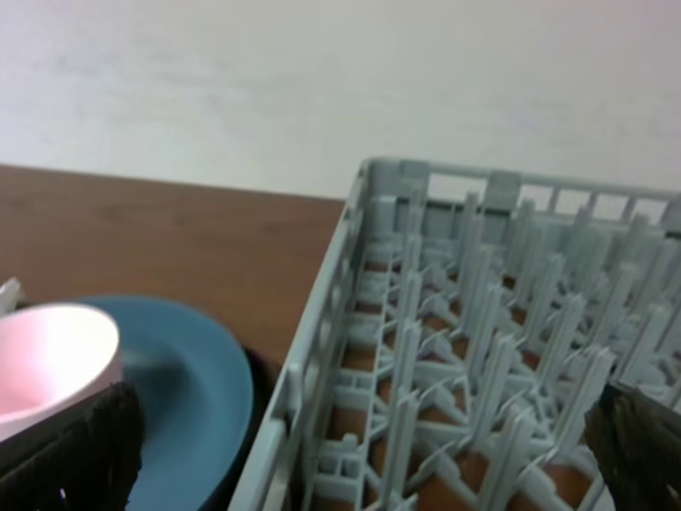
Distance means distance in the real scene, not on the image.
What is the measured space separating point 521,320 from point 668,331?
0.112 meters

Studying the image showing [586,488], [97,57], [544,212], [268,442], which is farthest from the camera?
[97,57]

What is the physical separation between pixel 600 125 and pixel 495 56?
0.507 feet

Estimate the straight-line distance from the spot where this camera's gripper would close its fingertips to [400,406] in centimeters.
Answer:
12.4

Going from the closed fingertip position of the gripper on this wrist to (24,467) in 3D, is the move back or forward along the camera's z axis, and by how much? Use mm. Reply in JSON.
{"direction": "back", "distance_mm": 27}

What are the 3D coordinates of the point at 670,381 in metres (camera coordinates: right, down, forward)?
(0.247, 0.094, 0.331)

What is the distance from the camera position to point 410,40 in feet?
1.703

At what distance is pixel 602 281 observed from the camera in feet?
1.442

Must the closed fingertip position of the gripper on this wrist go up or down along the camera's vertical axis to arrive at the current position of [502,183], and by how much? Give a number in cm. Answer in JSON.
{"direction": "up", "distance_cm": 10.9}

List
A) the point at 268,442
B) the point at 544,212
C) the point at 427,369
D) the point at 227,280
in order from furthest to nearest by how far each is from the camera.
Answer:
the point at 544,212
the point at 227,280
the point at 427,369
the point at 268,442

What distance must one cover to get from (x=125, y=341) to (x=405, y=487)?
213 millimetres

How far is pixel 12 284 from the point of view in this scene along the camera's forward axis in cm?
34.3

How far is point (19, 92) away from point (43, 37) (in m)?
0.088

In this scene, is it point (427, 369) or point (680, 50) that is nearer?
point (427, 369)

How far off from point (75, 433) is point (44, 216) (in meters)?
0.553

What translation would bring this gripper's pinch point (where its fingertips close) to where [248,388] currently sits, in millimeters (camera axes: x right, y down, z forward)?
(-56, 41, 171)

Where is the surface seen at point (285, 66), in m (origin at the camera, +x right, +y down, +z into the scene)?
(-0.064, -0.226, 0.551)

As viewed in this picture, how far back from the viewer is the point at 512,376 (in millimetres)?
332

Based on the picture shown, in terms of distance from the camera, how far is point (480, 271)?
0.347m

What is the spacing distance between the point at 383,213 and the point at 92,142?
419 millimetres

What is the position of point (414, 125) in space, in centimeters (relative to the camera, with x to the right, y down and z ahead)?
(9.3, -16.1, 56.6)

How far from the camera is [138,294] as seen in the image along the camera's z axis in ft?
1.384

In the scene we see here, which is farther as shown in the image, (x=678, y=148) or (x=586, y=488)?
(x=678, y=148)

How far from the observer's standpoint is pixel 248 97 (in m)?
0.576

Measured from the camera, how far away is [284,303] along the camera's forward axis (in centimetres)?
42.3

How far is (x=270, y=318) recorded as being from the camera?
401mm

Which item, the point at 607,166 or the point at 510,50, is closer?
the point at 510,50
